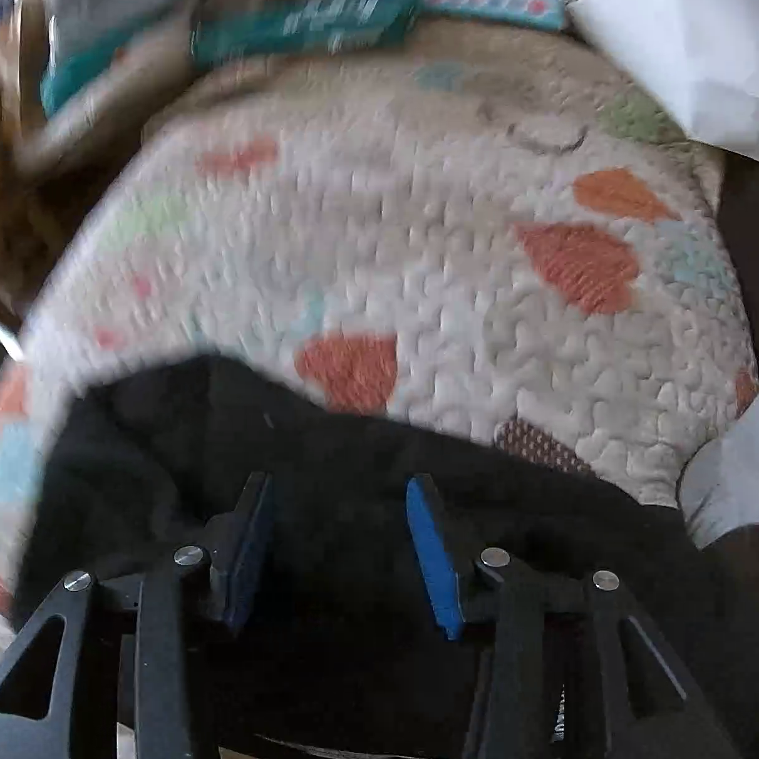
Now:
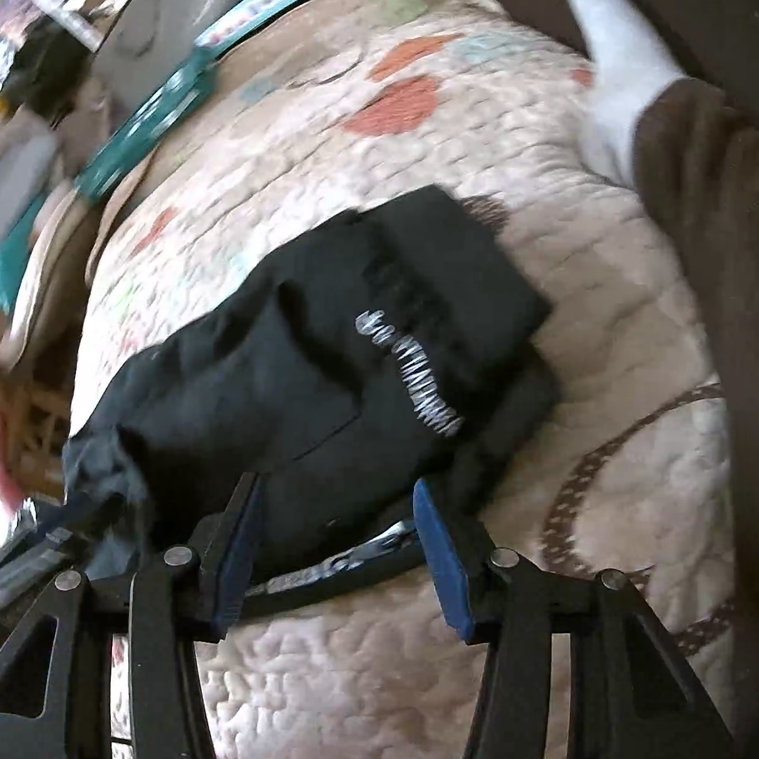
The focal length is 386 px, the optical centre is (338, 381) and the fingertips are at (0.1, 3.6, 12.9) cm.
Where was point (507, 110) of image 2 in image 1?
[671, 379]
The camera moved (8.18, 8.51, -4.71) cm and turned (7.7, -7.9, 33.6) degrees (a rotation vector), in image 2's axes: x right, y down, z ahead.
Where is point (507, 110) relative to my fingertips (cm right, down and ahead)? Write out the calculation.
In image 1: (671, 379)
Lens distortion: too large to triangulate
Estimated depth ≈ 19.8 cm
Right of the camera ≈ 11.7 cm
Down from the camera ≈ -18.7 cm
From the fingertips = (right, down, depth) − fingertips = (11.7, -18.7, 19.8) − (0.1, 3.6, 12.9) = (11.6, -22.3, 6.9) cm
If I closed now, would that point be between the fingertips? no
